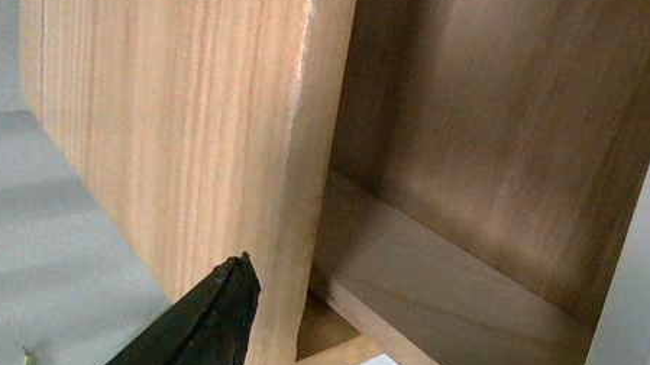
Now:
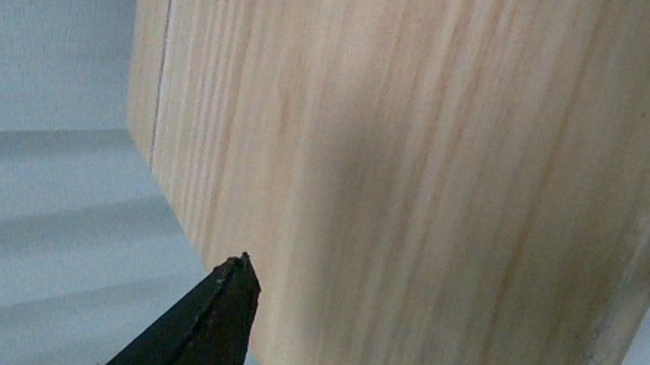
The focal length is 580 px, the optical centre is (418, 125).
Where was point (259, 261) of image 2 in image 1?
[128, 159]
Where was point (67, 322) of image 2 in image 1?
out of view
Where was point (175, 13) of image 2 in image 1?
out of view
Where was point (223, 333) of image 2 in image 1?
on the gripper
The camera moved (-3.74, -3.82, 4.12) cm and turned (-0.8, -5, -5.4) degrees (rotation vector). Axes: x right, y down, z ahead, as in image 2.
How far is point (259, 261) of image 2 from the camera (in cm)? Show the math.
In image 1: (128, 159)
Lens distortion: small
With the camera's turn undone = (128, 159) rotated by (0.8, 5, 5.4) degrees = (187, 126)
Parallax in y = 126 - 261 = -135 px
Pixels from centre = 126 - 125 = 1 px
Depth = (focal length * move down - pixels from centre * move ahead) / parallax = (580 * (-3.82) - 1 * 4.12) / (-135) = (-2215.6 - 4.12) / (-135) = -2219.72 / (-135) = 16.4 cm
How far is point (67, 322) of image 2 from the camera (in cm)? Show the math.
In image 1: out of view, so can't triangulate
Estimated depth ≈ 37.3 cm
